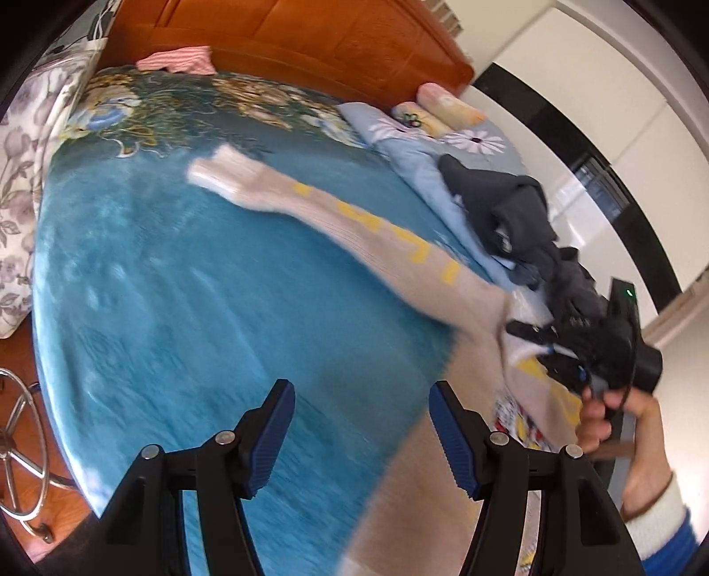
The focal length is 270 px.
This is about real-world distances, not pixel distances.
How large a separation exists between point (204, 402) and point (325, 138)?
0.513 meters

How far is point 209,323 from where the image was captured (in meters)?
0.144

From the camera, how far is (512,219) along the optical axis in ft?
1.267

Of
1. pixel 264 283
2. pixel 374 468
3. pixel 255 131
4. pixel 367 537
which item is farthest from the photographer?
pixel 255 131

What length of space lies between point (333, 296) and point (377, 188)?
0.295 metres

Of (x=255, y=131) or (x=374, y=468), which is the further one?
(x=255, y=131)

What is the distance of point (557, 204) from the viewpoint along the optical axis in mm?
1308

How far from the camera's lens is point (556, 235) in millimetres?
424

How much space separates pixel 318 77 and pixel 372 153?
48.4 centimetres

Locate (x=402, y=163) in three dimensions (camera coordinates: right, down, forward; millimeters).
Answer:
(95, -314, 524)

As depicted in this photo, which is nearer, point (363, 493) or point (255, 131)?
point (363, 493)

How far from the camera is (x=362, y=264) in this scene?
0.259m

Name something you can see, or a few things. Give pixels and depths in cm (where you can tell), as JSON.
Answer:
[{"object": "pink striped cloth", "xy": [178, 61]}, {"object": "orange wooden headboard", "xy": [288, 36]}, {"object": "fuzzy beige sweater", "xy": [415, 483], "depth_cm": 13.6}, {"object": "floral pillow", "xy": [25, 178]}, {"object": "light blue quilt", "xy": [411, 147], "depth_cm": 52.2}, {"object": "blue blanket", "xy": [199, 309], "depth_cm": 14.4}]

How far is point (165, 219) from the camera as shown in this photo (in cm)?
15.9

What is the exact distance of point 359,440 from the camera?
0.506ft

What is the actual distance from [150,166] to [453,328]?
34.1cm

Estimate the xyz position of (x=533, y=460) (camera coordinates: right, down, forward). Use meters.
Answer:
(0.053, 0.046, 0.061)

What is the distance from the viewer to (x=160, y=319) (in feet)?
0.416
